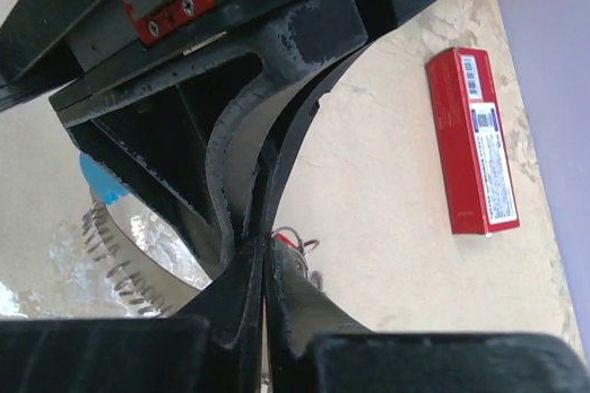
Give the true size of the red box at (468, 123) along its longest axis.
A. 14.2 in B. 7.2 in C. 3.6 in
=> B
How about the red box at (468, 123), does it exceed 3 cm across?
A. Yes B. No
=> A
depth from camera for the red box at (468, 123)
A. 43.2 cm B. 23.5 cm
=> A
